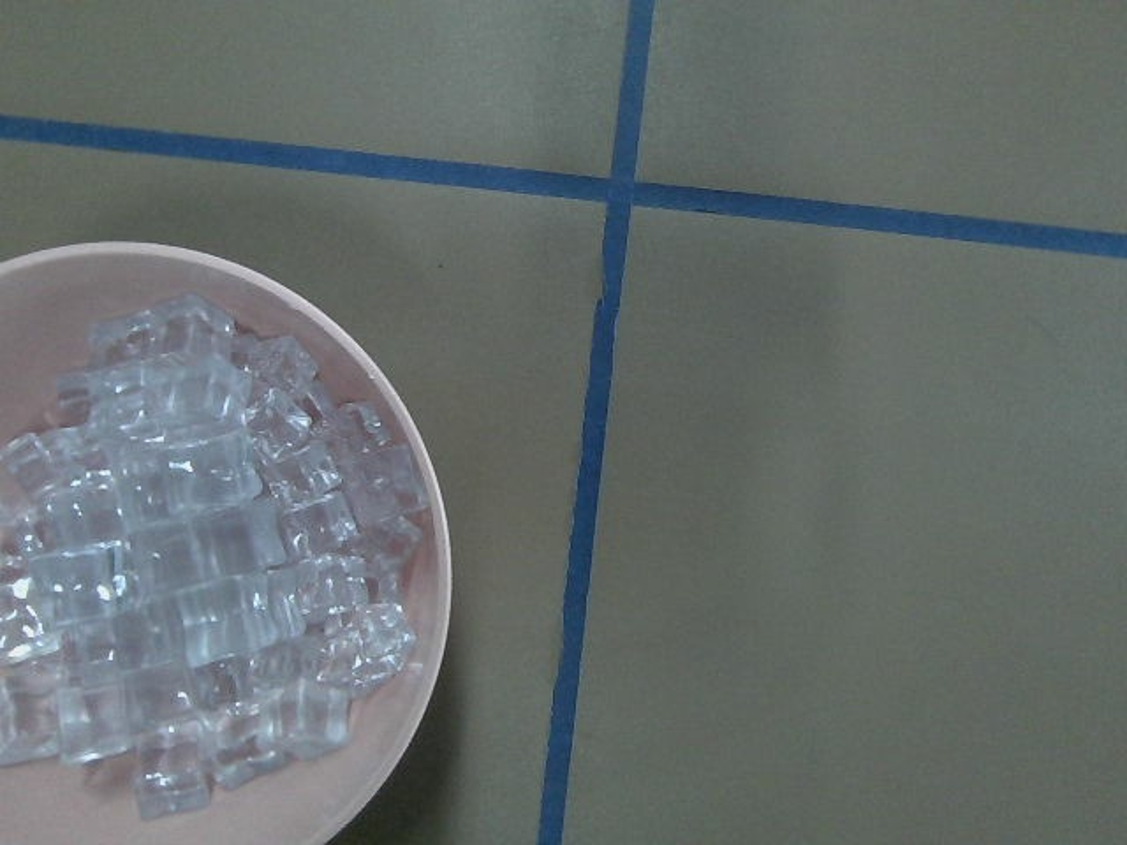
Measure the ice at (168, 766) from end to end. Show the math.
Actual size: about 3.0 cm
Edge pixels: (165, 725), (173, 811)
Size in pixels = sqrt((173 - 165)^2 + (811 - 725)^2) = 86 px
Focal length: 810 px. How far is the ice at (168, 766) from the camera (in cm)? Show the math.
Depth = focal length * actual size / size in pixels = 810 * 3.0 / 86 = 28.3 cm
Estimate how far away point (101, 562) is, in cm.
28.4
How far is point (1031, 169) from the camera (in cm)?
34.2
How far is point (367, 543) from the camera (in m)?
0.294
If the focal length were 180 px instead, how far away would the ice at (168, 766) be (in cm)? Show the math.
Depth = focal length * actual size / size in pixels = 180 * 3.0 / 86 = 6.3 cm
